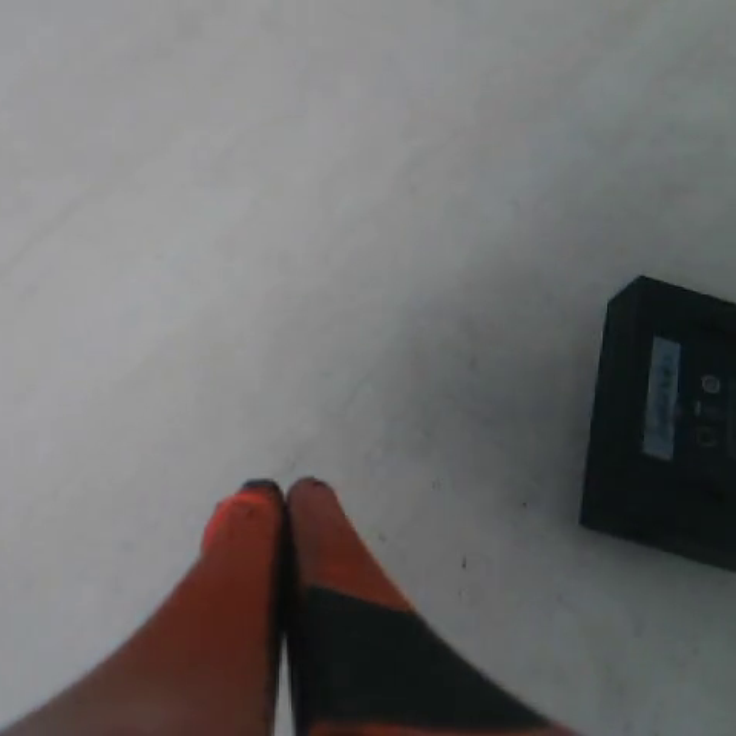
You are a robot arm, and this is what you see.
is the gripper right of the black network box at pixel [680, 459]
no

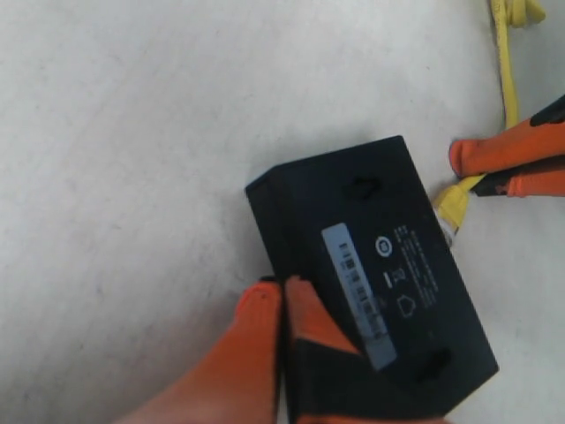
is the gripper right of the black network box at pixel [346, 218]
no

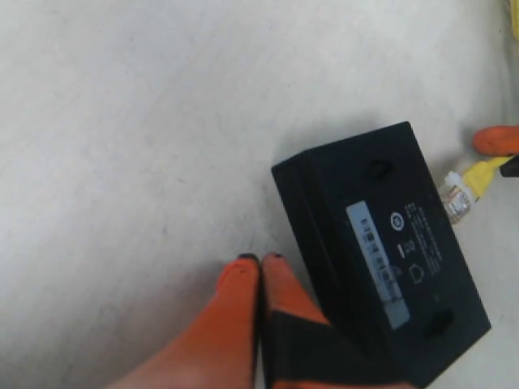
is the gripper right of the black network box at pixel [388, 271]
no

